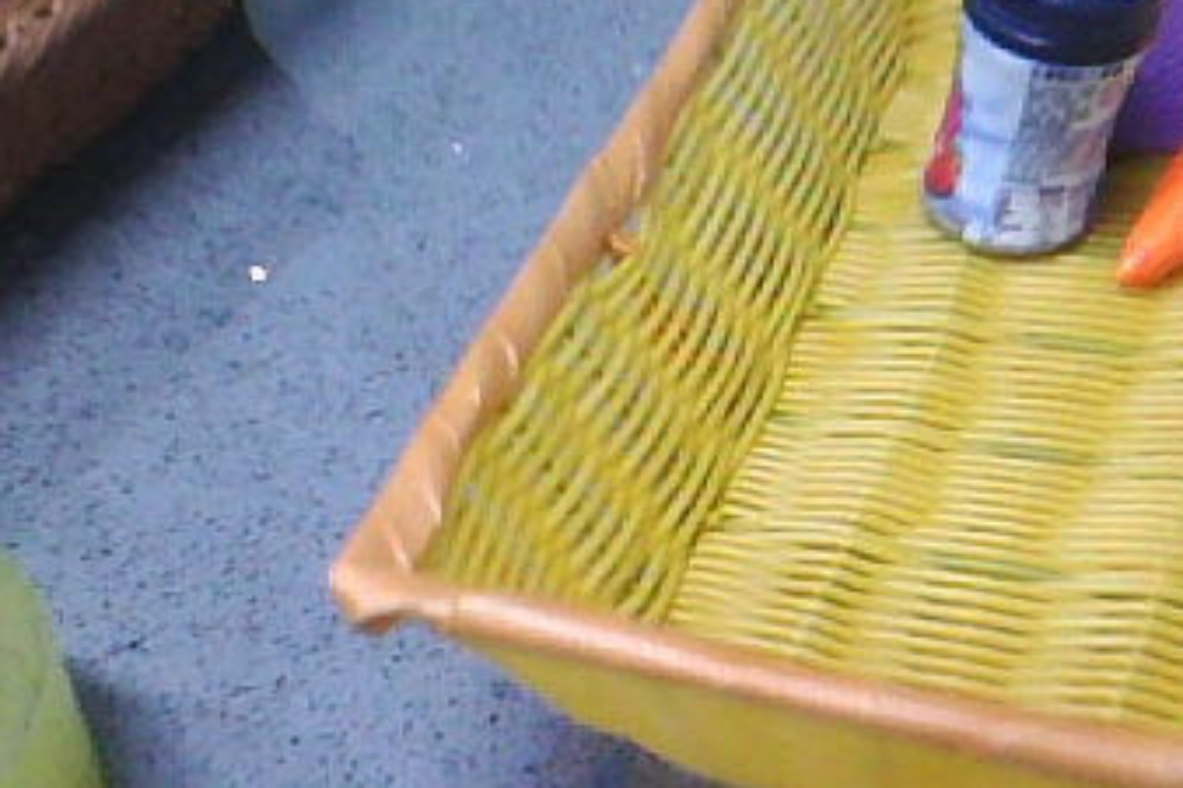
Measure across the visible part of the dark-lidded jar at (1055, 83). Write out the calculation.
Real span ≈ 4.2 cm
Edges: (956, 64), (1124, 97)
Span in pixels = √((1124 - 956)² + (97 - 64)²) = 171 px
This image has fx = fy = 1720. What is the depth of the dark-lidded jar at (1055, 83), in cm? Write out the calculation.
Distance = focal length · real span / span in pixels = 1720 · 4.2 / 171 = 42.2 cm
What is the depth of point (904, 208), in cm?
49.1
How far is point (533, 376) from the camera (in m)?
0.356
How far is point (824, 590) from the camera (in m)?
0.378
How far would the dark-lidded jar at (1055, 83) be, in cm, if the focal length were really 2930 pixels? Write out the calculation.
Distance = focal length · real span / span in pixels = 2930 · 4.2 / 171 = 72.0 cm
